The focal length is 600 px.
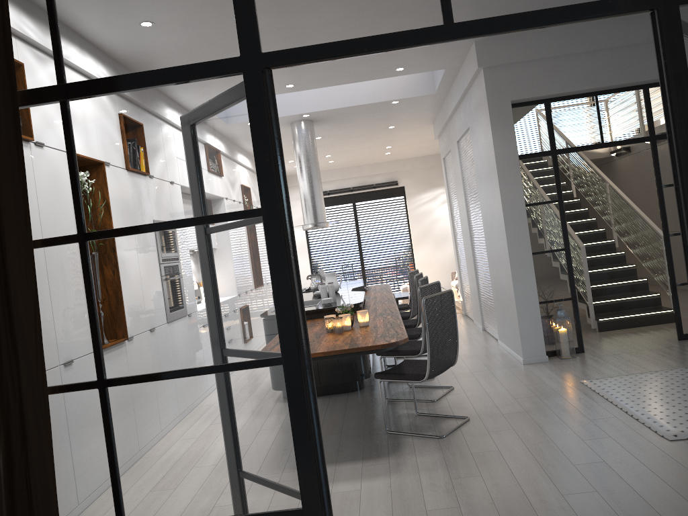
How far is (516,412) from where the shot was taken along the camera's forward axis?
4.60 metres

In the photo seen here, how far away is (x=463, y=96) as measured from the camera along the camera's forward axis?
7314mm

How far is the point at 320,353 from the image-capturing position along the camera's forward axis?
12.8 feet

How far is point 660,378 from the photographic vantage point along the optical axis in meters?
4.89

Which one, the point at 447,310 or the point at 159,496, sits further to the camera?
the point at 447,310

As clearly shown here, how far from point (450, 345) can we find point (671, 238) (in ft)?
10.6

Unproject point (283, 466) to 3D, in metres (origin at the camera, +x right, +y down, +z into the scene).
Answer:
(-0.21, 0.77, 2.04)

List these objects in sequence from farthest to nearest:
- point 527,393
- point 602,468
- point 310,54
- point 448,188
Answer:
point 448,188 > point 527,393 > point 602,468 > point 310,54

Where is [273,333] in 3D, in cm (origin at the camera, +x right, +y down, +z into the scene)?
(-24, 31, 204)

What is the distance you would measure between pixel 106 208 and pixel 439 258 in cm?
1280

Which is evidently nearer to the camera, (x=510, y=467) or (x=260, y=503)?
(x=260, y=503)

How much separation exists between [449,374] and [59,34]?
500 cm

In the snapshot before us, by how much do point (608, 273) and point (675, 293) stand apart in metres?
1.86

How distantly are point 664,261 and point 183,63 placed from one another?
693 cm

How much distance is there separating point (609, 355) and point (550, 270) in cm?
101

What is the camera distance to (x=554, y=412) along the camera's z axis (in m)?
4.49

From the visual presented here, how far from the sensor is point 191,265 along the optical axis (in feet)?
6.74

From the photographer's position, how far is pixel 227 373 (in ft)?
6.72

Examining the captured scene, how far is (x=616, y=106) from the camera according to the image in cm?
625

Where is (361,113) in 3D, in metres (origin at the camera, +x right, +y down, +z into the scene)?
(0.25, -1.89, 8.72)

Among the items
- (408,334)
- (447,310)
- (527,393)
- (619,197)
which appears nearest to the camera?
(447,310)

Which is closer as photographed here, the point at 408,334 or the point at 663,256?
the point at 408,334

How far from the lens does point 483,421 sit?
4496 mm
